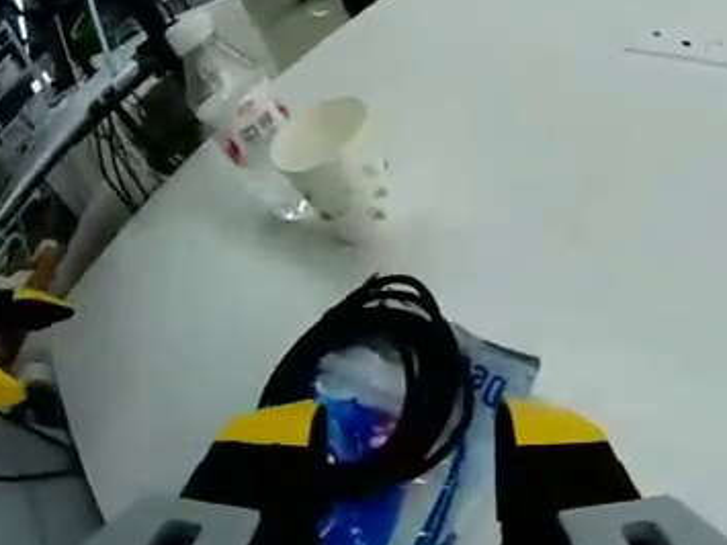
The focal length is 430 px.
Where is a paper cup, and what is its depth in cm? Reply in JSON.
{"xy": [340, 181], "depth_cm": 24.5}
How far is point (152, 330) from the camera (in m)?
0.313
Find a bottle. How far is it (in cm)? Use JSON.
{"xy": [230, 99], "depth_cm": 26.2}
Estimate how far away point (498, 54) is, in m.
0.408
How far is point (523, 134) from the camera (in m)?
0.311
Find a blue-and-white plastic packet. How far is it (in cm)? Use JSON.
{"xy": [386, 541], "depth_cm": 14.2}
